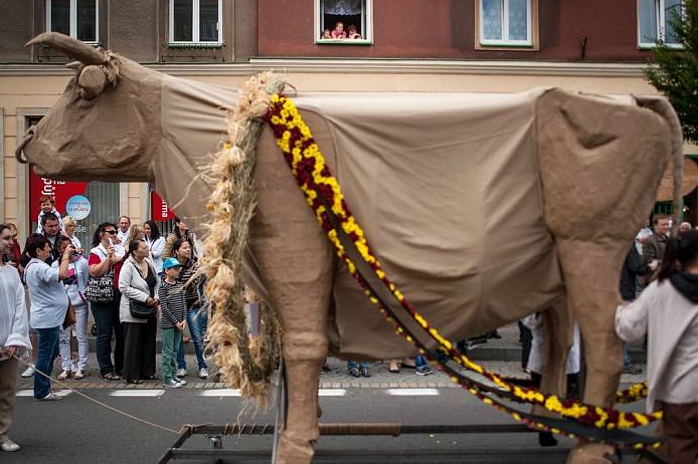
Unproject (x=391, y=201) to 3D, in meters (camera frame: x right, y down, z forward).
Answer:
(0.26, -0.19, 4.76)

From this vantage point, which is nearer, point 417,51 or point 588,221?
point 588,221

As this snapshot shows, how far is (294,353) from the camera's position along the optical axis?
15.4ft

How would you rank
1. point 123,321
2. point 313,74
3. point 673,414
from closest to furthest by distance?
point 673,414 < point 123,321 < point 313,74

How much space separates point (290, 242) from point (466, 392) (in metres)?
4.62

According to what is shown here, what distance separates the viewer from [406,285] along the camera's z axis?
4819 millimetres

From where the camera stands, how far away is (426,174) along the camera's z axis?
4.79m

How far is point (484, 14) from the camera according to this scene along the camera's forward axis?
53.4 feet

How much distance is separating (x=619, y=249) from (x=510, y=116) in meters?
1.07

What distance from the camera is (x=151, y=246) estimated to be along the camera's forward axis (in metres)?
12.0

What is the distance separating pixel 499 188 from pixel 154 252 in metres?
7.93

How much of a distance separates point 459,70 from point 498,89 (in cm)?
91

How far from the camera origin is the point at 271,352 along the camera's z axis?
5.45 metres

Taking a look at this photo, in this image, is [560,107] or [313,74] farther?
[313,74]

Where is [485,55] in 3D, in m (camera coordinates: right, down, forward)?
(2.85, -3.69, 16.15)

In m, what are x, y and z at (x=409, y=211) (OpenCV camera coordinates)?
(0.38, -0.13, 4.76)

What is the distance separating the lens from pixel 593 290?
186 inches

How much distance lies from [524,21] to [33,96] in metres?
10.4

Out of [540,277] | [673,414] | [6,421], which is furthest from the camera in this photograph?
[6,421]

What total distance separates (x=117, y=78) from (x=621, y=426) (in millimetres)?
3803

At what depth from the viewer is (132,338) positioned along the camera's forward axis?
940 cm

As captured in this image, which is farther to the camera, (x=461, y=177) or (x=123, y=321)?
(x=123, y=321)

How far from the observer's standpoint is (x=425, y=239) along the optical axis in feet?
15.5
